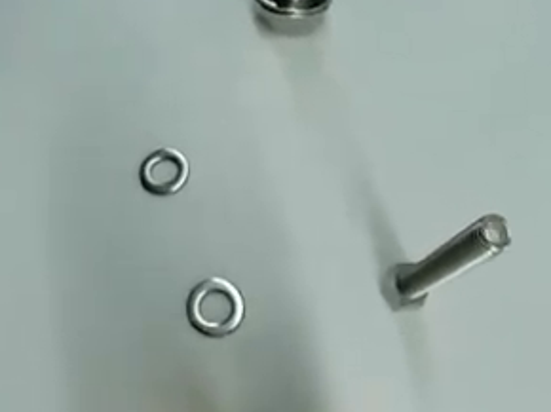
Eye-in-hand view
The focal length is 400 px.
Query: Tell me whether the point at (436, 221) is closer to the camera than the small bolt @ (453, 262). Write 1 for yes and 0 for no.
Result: 0
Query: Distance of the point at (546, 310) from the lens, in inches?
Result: About 5.3 in
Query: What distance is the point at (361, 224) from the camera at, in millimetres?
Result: About 143 mm
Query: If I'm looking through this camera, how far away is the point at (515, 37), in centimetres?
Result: About 19.9 cm
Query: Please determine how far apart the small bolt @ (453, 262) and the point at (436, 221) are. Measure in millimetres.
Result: About 50 mm
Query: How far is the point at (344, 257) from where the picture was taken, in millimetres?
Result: About 138 mm
